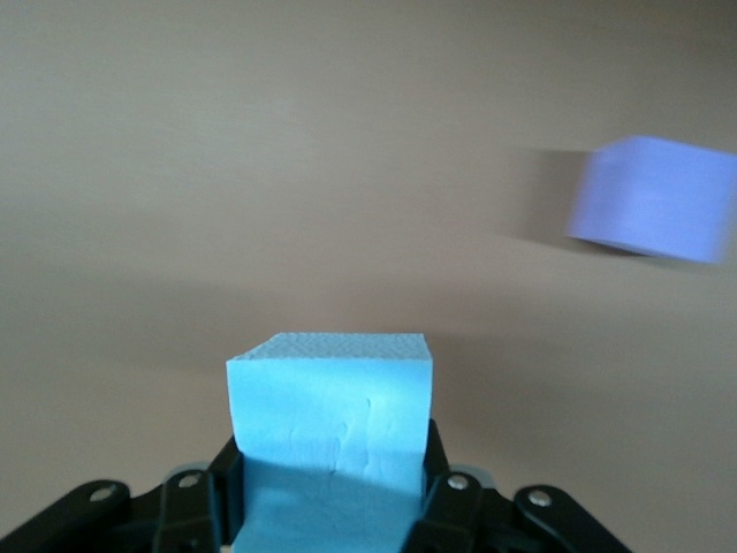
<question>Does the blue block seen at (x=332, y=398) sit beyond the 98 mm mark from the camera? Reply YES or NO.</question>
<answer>YES</answer>
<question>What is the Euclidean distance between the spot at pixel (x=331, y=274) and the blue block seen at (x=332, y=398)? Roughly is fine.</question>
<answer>Measured point to point, the spot at pixel (x=331, y=274) and the blue block seen at (x=332, y=398) are 205 mm apart.</answer>
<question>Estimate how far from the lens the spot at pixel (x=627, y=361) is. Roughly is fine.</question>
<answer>The distance between the lens and the spot at pixel (x=627, y=361) is 320 mm.</answer>
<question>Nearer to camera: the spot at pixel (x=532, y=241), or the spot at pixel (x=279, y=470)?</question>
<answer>Measured from the camera, the closer of the spot at pixel (x=532, y=241) and the spot at pixel (x=279, y=470) is the spot at pixel (x=279, y=470).</answer>
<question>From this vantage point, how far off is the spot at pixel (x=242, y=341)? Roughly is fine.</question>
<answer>The camera sees the spot at pixel (x=242, y=341) at a depth of 336 mm.</answer>
